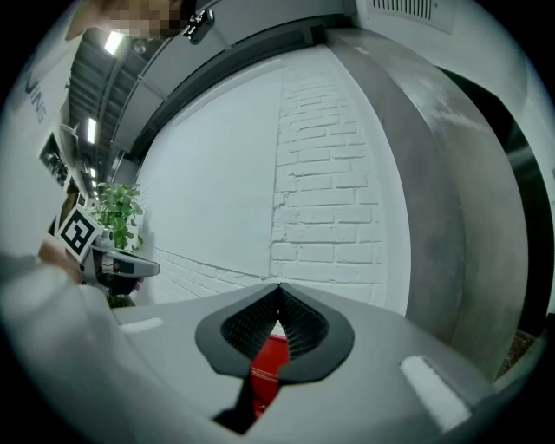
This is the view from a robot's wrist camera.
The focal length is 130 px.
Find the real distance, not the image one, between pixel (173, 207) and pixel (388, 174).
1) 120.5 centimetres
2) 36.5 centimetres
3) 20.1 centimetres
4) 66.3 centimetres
1
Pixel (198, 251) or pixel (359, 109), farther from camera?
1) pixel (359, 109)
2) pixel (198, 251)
2
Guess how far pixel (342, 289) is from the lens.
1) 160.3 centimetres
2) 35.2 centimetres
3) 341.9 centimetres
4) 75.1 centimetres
2
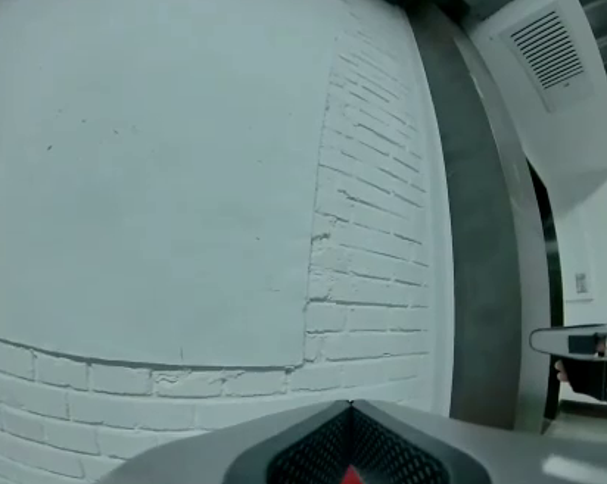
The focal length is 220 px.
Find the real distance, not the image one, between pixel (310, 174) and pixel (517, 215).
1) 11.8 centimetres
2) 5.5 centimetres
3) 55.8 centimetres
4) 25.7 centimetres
3
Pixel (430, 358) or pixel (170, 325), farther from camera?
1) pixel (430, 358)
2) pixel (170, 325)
1
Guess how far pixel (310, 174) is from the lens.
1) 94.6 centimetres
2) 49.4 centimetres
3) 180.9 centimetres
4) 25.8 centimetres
2
